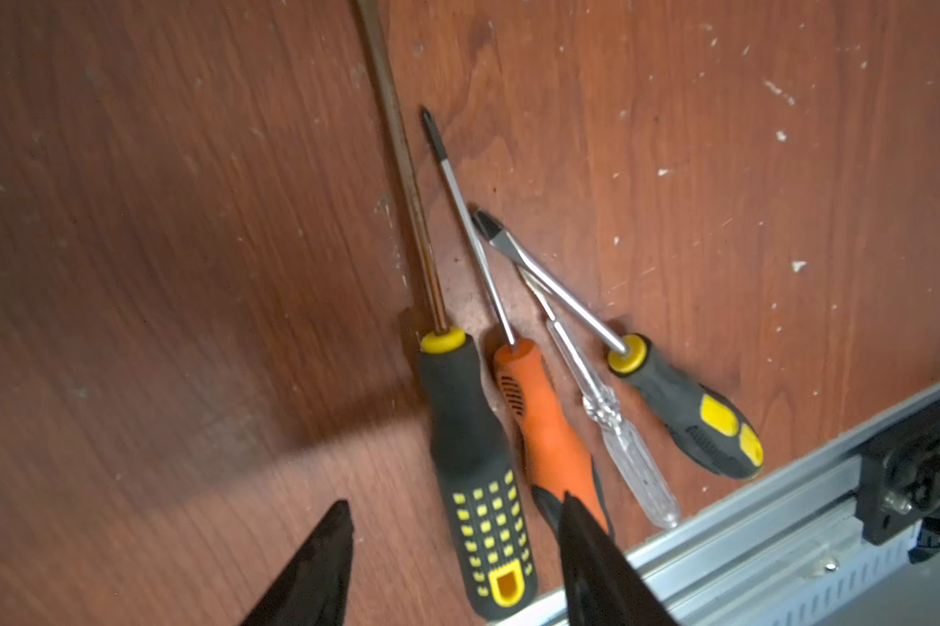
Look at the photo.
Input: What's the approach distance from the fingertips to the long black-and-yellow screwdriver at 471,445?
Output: Counting only the direction the gripper points, the long black-and-yellow screwdriver at 471,445 is ahead of the jaw tips by 24 mm.
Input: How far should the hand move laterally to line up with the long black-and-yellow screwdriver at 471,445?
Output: The left-right offset of the long black-and-yellow screwdriver at 471,445 with respect to the end effector is 5 mm to the right.
